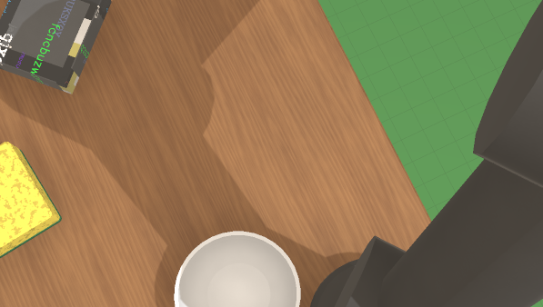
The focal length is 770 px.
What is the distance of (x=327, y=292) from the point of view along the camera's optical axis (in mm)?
600

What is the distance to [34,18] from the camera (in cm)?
65.3

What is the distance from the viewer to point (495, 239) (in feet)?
0.957

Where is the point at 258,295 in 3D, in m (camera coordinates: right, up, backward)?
(-0.010, -0.116, -0.630)

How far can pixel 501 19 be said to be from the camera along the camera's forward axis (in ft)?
5.334

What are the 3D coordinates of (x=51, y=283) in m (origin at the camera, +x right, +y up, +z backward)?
(-0.179, -0.106, -0.635)

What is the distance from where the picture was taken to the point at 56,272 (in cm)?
63.7

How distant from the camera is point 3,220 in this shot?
612mm

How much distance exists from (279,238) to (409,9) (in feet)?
3.585

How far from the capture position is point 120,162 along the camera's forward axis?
0.656 meters

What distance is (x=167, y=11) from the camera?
683mm

